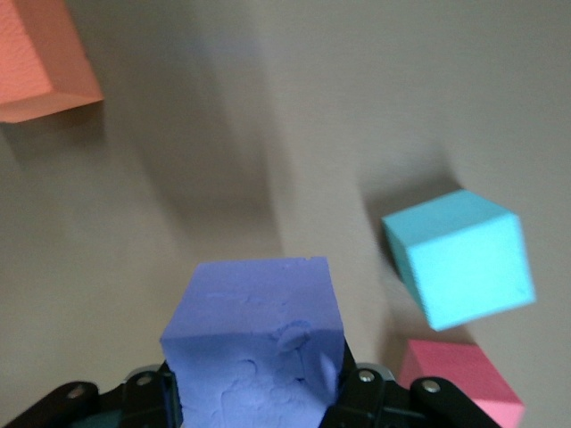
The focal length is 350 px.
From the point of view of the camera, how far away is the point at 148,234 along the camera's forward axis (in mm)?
257

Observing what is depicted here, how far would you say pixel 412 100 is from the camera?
22.6 centimetres

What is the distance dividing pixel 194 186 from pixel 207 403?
159 millimetres

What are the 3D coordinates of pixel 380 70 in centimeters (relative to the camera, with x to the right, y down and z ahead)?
(6.0, -9.3, 22.1)

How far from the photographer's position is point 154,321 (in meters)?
0.28

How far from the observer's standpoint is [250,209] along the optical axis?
0.25 meters

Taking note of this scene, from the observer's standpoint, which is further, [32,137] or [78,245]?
[78,245]

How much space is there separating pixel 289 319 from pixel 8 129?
0.806ft

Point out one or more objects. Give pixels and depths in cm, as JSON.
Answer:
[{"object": "purple block", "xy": [253, 343], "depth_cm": 11.2}]

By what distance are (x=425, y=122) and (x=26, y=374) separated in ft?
1.26

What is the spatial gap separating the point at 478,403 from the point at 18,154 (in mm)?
359

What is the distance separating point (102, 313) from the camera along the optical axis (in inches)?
10.98

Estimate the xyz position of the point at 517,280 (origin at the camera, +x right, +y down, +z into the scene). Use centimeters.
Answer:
(13.3, 3.8, 19.8)

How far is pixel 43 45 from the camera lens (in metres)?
0.17

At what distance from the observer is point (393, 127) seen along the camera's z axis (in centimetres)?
23.1

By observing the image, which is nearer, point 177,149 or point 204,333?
point 204,333

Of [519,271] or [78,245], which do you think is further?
[78,245]

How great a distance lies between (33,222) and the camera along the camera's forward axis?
25.6cm
